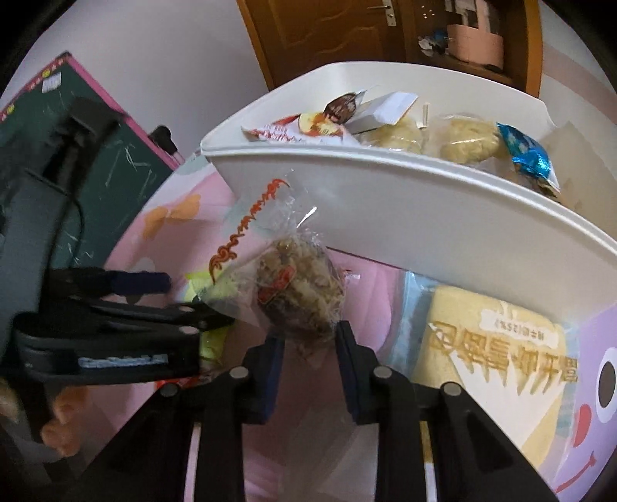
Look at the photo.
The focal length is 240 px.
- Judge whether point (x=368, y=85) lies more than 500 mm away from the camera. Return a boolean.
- false
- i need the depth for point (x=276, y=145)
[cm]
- 10.0 cm
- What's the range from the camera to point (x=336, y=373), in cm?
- 12.1 cm
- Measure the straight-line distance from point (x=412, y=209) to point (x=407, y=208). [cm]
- 0.2 cm
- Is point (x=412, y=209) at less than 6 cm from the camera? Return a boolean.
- false
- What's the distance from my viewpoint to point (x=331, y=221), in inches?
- 5.3 in
